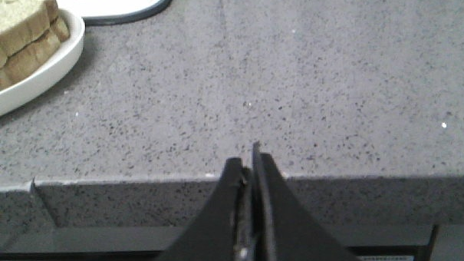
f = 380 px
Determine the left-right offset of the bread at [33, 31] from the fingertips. 16.7 cm left
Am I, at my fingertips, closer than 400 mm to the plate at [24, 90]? yes
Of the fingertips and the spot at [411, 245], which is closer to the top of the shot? the fingertips
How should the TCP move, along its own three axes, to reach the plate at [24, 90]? 14.6 cm left, 2.2 cm down, 13.1 cm forward
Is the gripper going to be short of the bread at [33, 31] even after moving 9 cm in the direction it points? yes
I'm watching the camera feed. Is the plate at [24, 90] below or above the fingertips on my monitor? above
